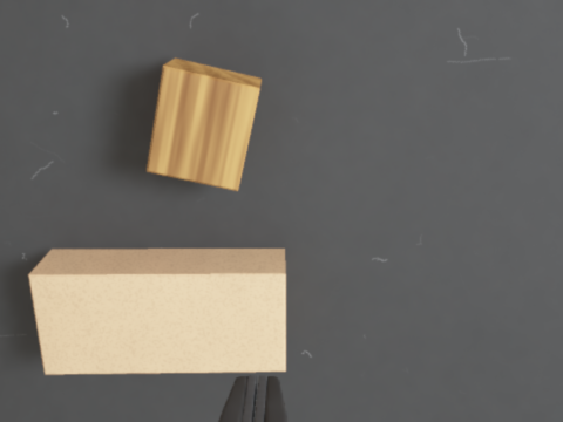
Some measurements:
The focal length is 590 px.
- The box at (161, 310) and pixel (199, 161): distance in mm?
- ~73 millimeters
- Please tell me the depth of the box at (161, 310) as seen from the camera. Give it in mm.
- ~266 millimeters
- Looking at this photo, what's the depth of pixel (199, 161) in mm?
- ~241 millimeters
